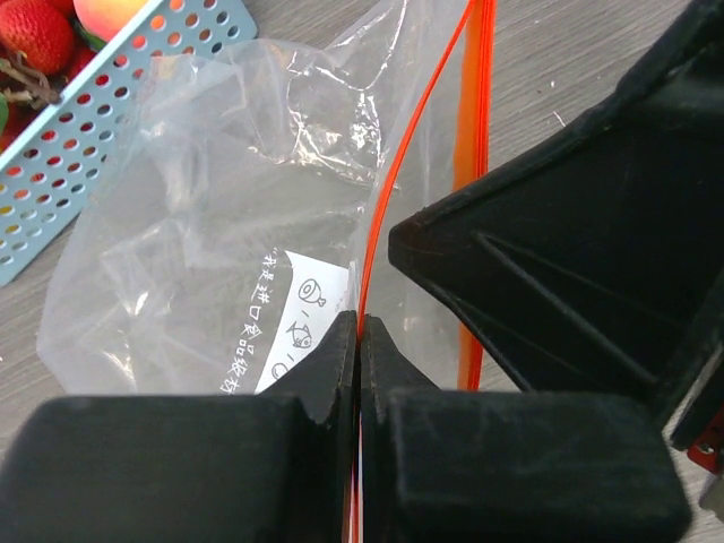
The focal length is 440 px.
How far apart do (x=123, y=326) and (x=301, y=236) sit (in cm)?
13.9

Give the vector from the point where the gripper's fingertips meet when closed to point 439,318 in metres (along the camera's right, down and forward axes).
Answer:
(0.050, 0.011, 0.124)

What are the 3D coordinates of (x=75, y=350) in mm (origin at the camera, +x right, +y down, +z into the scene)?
(-201, 54, 308)

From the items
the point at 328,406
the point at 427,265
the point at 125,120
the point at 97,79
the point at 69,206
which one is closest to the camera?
the point at 328,406

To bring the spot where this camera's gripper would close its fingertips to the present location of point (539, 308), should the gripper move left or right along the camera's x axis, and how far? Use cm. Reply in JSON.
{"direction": "right", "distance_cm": 4.0}

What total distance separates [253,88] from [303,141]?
0.157 feet

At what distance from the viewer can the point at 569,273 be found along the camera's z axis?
8.7 cm

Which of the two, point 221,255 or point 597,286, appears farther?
point 221,255

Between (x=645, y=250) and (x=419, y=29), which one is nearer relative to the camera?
(x=645, y=250)

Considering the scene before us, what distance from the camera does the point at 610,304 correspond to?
0.082 m

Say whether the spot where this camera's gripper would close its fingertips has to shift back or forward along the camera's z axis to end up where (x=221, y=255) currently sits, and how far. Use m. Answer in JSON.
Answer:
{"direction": "forward", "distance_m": 0.144}

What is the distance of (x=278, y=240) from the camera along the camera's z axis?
28.7 cm

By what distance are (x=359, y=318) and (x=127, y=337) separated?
0.748 feet

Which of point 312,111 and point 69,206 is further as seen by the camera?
point 69,206

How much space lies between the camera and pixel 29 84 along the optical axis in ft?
0.810

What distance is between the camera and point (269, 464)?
0.106 ft

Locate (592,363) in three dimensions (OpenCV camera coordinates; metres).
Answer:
(0.046, 0.018, 0.087)

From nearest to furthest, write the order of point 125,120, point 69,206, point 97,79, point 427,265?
point 427,265, point 97,79, point 125,120, point 69,206

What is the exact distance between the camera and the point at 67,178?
0.283m

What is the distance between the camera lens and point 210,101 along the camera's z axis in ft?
0.932

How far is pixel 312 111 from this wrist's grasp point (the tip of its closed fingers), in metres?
0.184

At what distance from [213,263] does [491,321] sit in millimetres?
229

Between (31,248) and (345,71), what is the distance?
0.253m

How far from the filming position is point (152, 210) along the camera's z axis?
0.985 feet

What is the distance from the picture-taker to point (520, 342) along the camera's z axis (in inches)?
3.96

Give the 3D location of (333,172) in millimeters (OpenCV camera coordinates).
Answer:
(-19, -64, 282)

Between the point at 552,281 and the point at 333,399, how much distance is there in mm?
50
